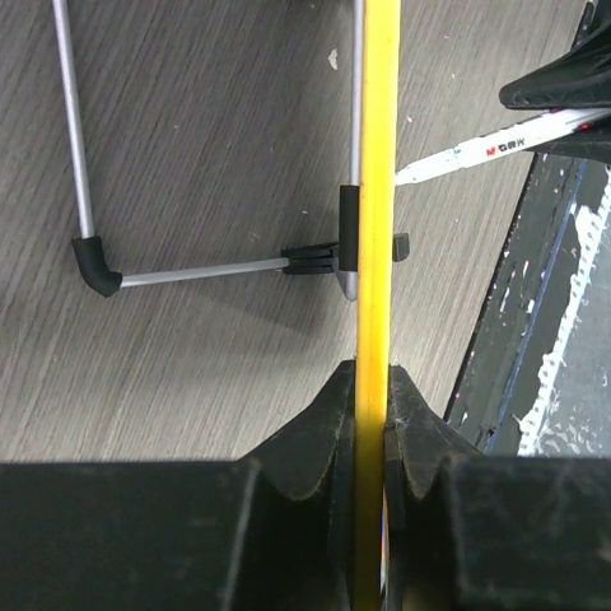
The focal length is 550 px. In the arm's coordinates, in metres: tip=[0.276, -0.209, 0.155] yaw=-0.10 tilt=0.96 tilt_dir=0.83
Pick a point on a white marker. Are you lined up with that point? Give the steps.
White marker: at (551, 126)
Spot straight below the gripper: (174, 310)
Error right in the picture ≈ 0.099 m
Error up in the picture ≈ 0.076 m
Picture right, in the arm's axes = (cos(yaw), sin(yaw)) = (cos(-0.10), sin(-0.10)) = (0.995, -0.100)
Picture up, in the arm's axes = (-sin(yaw), cos(yaw)) = (0.100, 0.995)
Move = error right * picture right + error up * picture up = 0.099 * (0.995, -0.100) + 0.076 * (0.100, 0.995) = (0.106, 0.066) m
New position = tip + move = (0.276, -0.209) + (0.106, 0.066) = (0.382, -0.143) m
Distance to move = sqrt(0.106^2 + 0.066^2) = 0.125 m
Lined up (within 0.02 m)? 0.125 >= 0.02, so no
